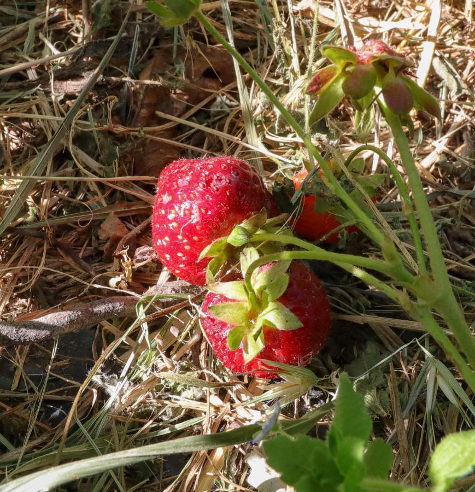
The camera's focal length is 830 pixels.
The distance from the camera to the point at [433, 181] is 24.5 cm.
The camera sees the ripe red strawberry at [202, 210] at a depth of 20.3 cm.
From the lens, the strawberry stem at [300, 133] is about 18.0 cm away.
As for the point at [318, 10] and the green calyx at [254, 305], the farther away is the point at [318, 10].
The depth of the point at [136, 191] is 25.2 cm.
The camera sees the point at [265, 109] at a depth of 26.1 cm.
